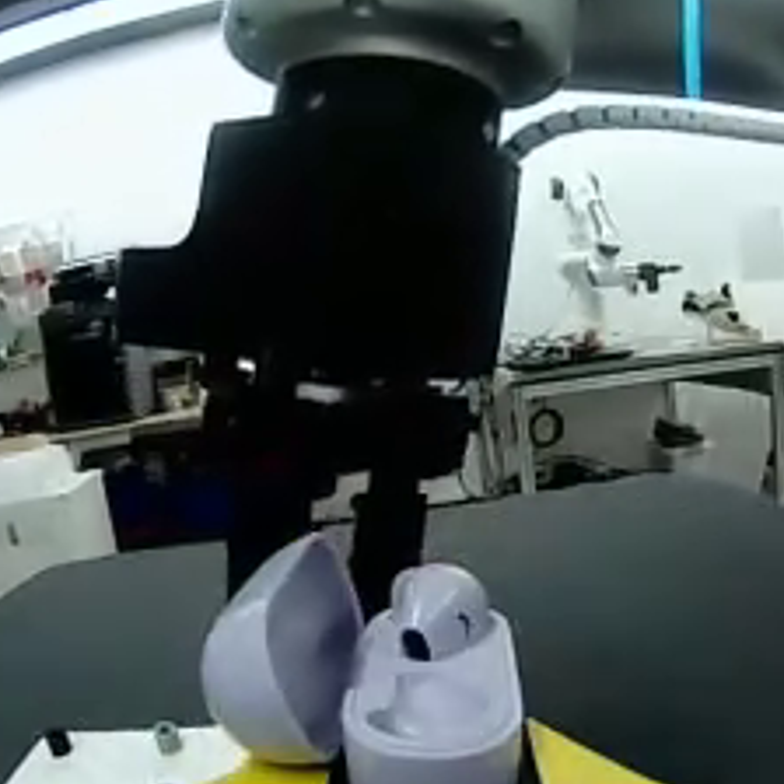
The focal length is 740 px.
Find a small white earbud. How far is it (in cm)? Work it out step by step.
Position in the image: (439, 603)
Endpoints: (390, 612), (488, 612)
Apparent size = 488 - 390 = 98 px
Real size ~ 1.4 cm
Distance = focal length * real size / apparent size = 740 * 1.4 / 98 = 10.6 cm
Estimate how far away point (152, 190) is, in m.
2.904
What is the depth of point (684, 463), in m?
2.947
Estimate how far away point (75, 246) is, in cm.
291.2
